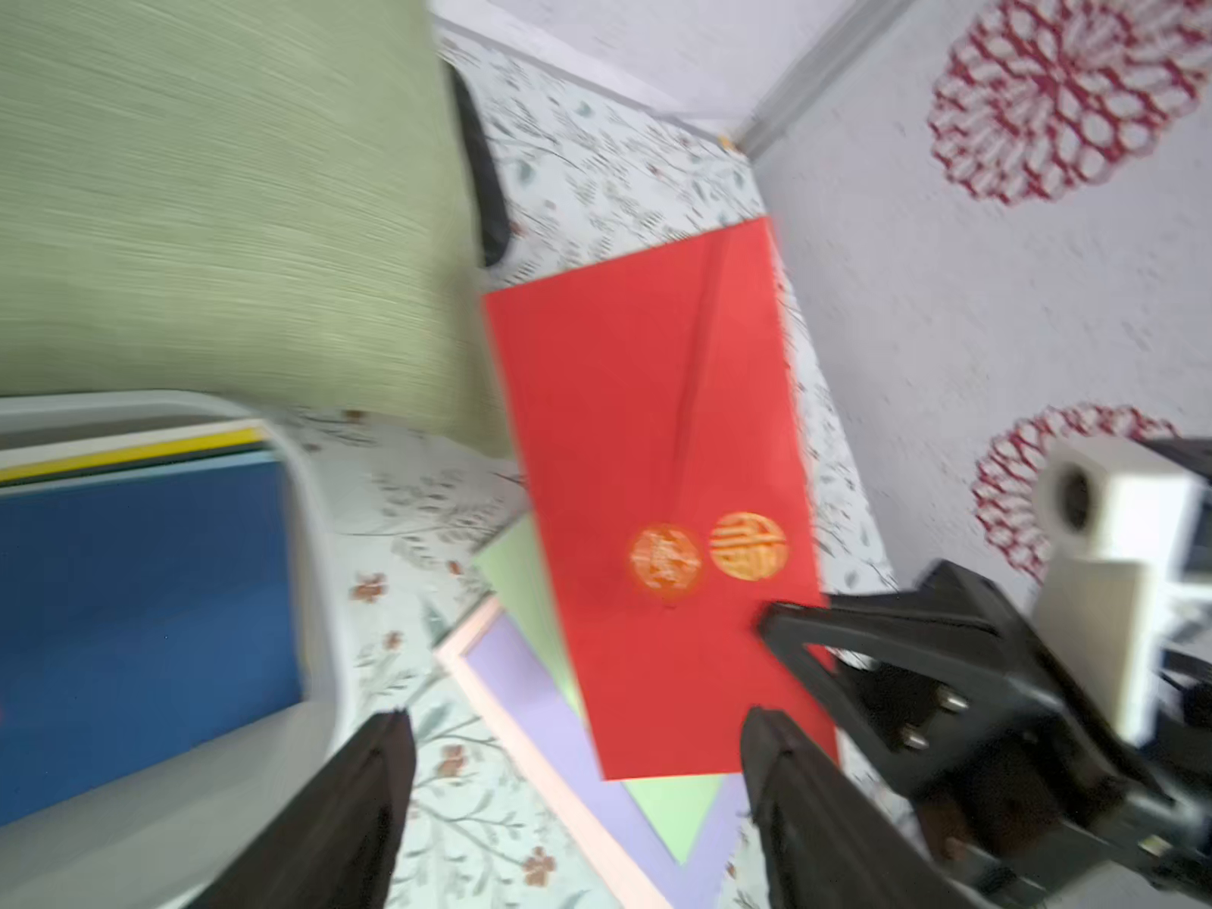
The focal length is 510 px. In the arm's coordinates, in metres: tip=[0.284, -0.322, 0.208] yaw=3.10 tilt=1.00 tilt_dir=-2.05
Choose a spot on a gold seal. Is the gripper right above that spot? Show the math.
Gold seal: pixel (749, 544)
Going straight down, the gripper lands at: (366, 702)
Error right in the picture ≈ 0.084 m
Error up in the picture ≈ 0.050 m
Picture right, in the arm's axes = (cos(yaw), sin(yaw)) = (cos(3.10), sin(3.10)) = (-0.999, 0.042)
Picture up, in the arm's axes = (-sin(yaw), cos(yaw)) = (-0.042, -0.999)
Move = error right × picture right + error up × picture up = 0.084 × (-0.999, 0.042) + 0.050 × (-0.042, -0.999) = (-0.086, -0.046) m
Goal = tip + move = (0.284, -0.322) + (-0.086, -0.046) = (0.198, -0.368) m
Length of the move = √((-0.086)² + (-0.046)²) = 0.098 m
Lined up (within 0.02 m)? 0.098 ≥ 0.02, so no
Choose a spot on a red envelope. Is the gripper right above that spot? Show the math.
Red envelope: pixel (638, 345)
Going straight down, the gripper lands at: (366, 702)
Error right in the picture ≈ 0.038 m
Error up in the picture ≈ 0.109 m
Picture right, in the arm's axes = (cos(yaw), sin(yaw)) = (cos(3.10), sin(3.10)) = (-0.999, 0.042)
Picture up, in the arm's axes = (-sin(yaw), cos(yaw)) = (-0.042, -0.999)
Move = error right × picture right + error up × picture up = 0.038 × (-0.999, 0.042) + 0.109 × (-0.042, -0.999) = (-0.043, -0.107) m
Goal = tip + move = (0.284, -0.322) + (-0.043, -0.107) = (0.241, -0.429) m
Length of the move = √((-0.043)² + (-0.107)²) = 0.115 m
Lined up (within 0.02 m)? 0.115 ≥ 0.02, so no
